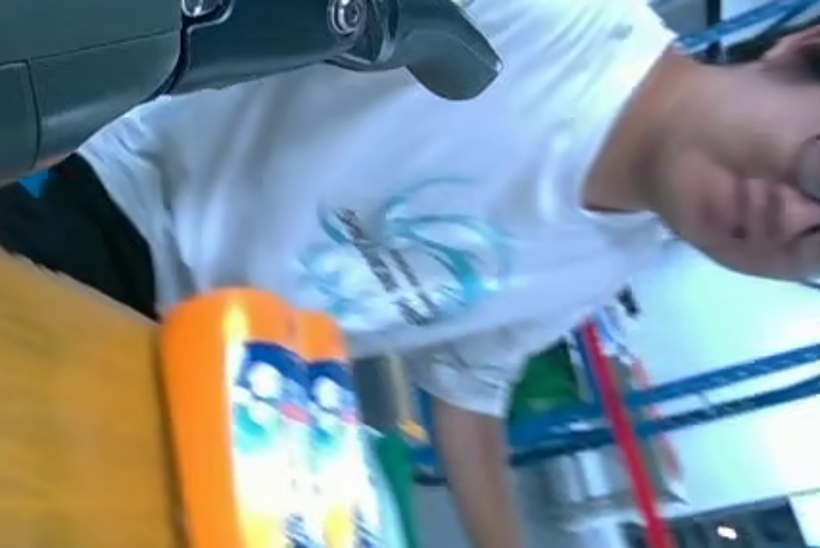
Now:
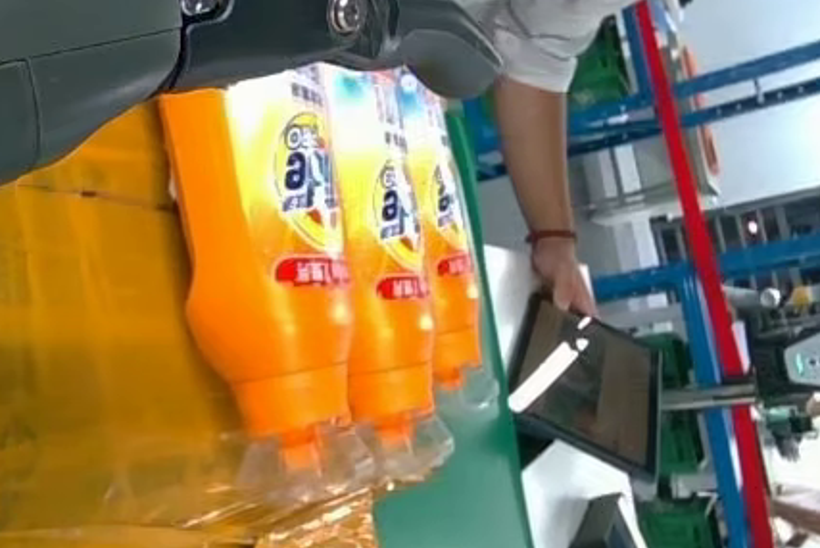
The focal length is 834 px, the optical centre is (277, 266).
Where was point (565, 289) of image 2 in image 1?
out of view
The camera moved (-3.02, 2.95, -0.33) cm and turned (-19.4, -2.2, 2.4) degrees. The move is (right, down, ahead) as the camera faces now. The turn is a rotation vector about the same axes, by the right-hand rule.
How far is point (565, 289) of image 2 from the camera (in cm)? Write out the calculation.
Match in image 1: out of view, so can't triangulate
Depth by eye ≈ 93.0 cm
